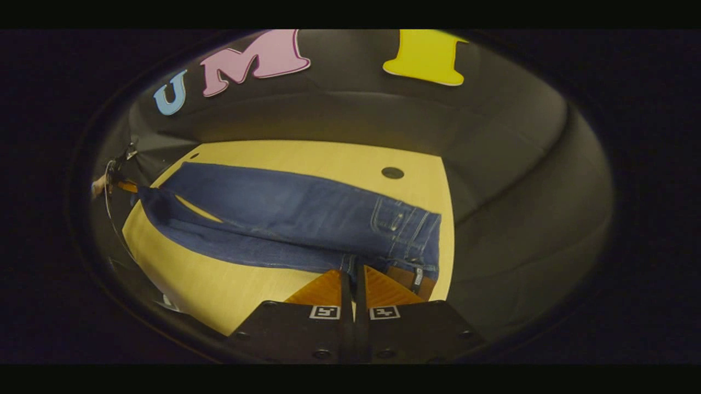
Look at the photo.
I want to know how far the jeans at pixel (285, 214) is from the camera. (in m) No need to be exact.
~0.28 m

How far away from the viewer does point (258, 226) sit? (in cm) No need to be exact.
~26 cm

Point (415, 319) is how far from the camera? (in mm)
~61 mm

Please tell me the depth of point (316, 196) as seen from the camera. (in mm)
~312 mm

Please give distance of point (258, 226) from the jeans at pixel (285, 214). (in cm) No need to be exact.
~5 cm

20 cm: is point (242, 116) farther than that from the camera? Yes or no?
Yes

